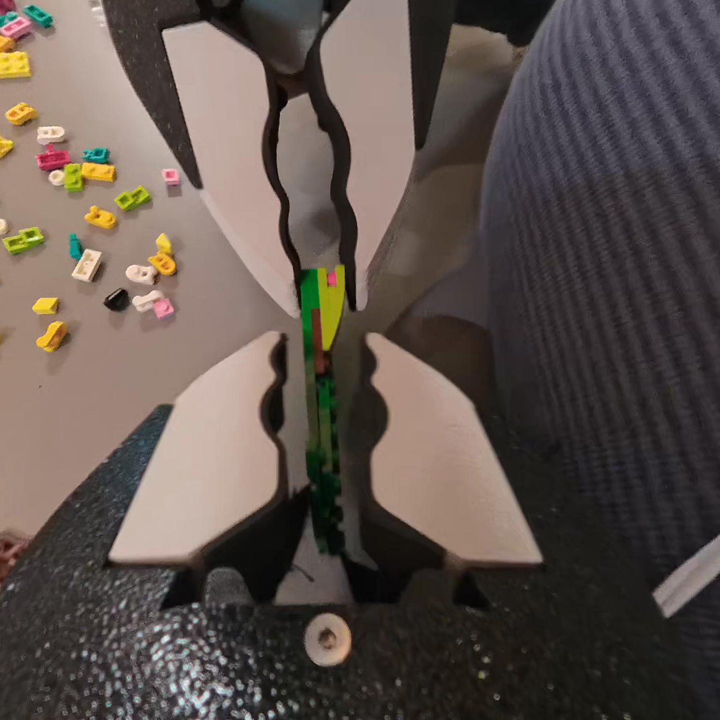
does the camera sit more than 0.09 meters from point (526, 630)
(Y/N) N
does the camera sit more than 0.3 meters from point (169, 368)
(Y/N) N
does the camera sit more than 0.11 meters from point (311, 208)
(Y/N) Y
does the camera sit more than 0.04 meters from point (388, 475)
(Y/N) Y
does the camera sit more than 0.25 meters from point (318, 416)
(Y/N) N
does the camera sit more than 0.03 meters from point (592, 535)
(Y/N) Y
